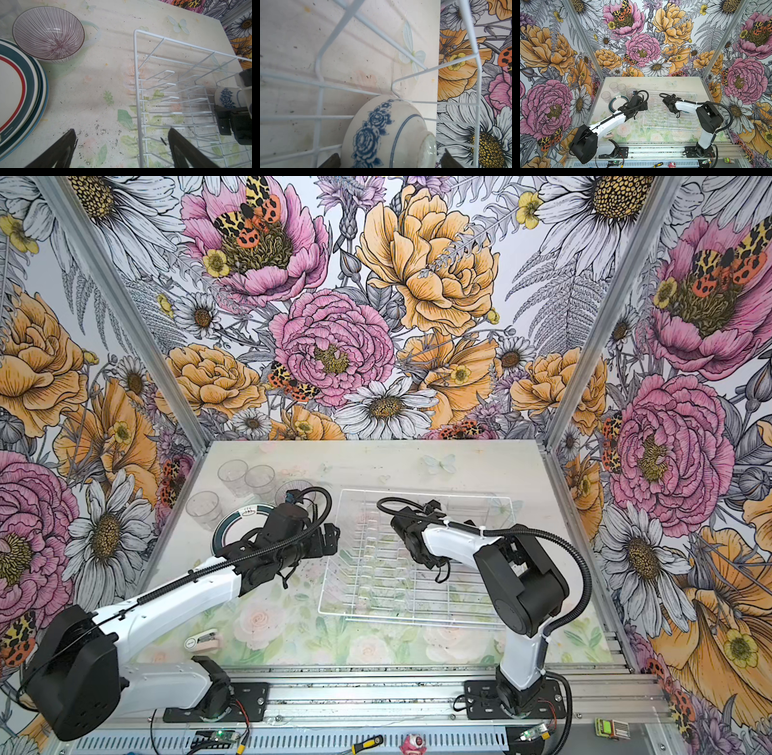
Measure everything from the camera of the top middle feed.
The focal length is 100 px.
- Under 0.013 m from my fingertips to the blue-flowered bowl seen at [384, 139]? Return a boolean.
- False
